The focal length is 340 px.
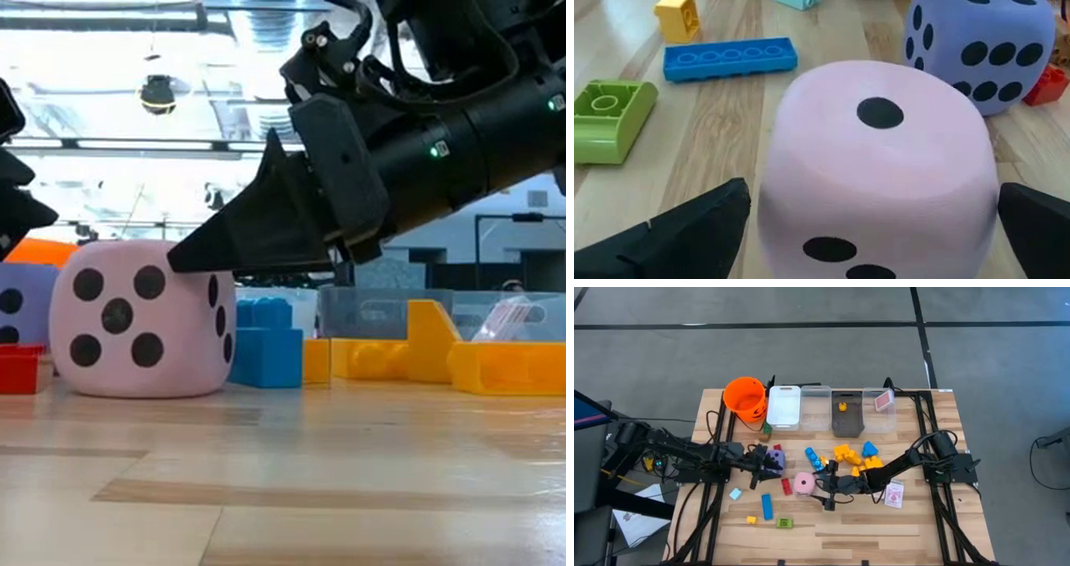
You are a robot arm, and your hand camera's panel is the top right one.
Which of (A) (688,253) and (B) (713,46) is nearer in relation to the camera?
(A) (688,253)

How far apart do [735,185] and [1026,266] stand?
0.277 ft

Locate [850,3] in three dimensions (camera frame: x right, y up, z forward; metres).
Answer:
(0.032, 0.152, 0.380)

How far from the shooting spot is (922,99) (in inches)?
4.90

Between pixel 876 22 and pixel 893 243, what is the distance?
0.950 ft

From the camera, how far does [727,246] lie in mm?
94

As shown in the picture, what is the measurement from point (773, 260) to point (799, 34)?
0.794 feet

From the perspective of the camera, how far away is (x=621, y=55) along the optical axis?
280 mm

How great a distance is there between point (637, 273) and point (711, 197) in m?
0.033

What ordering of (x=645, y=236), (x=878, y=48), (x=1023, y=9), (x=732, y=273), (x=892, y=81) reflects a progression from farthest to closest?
(x=878, y=48)
(x=1023, y=9)
(x=732, y=273)
(x=892, y=81)
(x=645, y=236)

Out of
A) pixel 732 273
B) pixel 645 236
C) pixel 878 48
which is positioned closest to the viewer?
pixel 645 236

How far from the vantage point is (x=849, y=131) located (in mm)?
111

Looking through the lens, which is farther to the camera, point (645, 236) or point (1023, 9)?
point (1023, 9)

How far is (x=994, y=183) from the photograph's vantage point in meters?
0.109

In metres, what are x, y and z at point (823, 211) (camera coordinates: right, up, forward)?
(0.001, -0.021, 0.102)

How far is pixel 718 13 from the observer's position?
34.3cm

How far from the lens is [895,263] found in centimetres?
11.1

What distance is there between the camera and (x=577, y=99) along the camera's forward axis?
8.07 inches

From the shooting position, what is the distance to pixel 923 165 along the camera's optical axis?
103 mm

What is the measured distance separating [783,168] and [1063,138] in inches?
8.92

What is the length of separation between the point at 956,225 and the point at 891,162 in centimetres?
2.7

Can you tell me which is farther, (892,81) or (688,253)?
(892,81)

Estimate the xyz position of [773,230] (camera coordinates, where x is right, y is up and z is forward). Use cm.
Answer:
(-1.6, -2.9, 11.5)
